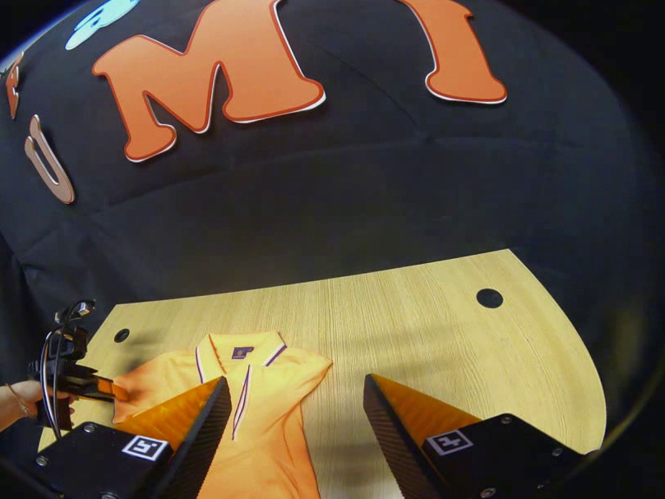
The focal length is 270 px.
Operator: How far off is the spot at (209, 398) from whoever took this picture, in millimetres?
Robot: approx. 102 mm
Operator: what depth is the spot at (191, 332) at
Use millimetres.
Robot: approx. 471 mm
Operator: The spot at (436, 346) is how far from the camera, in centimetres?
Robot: approx. 36.6 cm
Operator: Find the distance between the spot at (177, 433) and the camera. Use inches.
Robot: approx. 2.6 in
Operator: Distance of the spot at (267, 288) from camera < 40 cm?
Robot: no
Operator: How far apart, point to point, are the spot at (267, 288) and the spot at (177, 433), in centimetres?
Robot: approx. 52.0 cm
